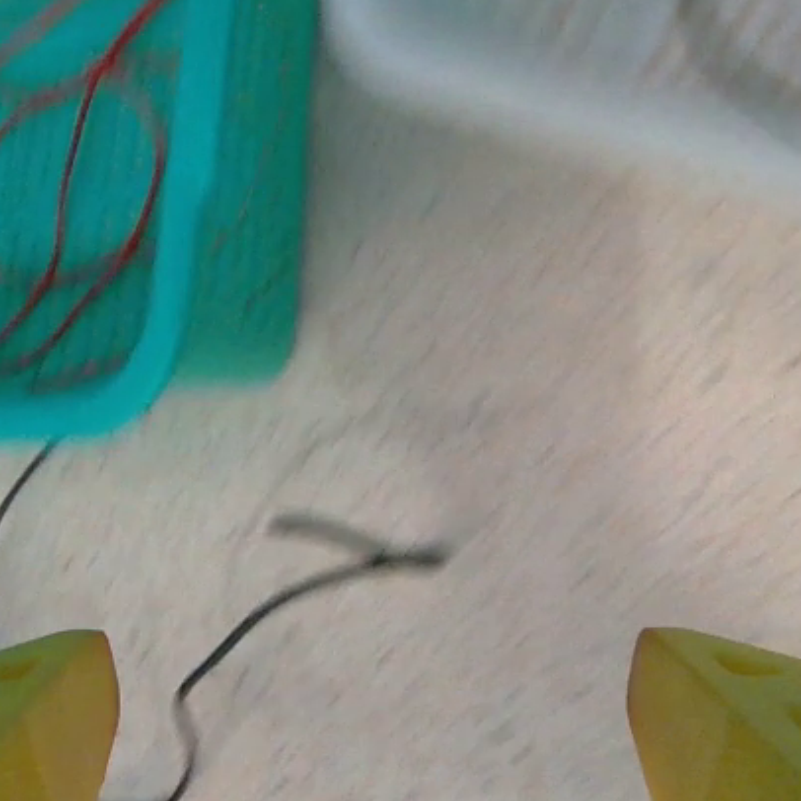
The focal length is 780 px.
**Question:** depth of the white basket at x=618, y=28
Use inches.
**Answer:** around 9.7 in

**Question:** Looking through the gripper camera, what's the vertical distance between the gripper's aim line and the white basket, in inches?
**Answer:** up 2.6 in

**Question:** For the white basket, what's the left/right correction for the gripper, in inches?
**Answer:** right 3.2 in

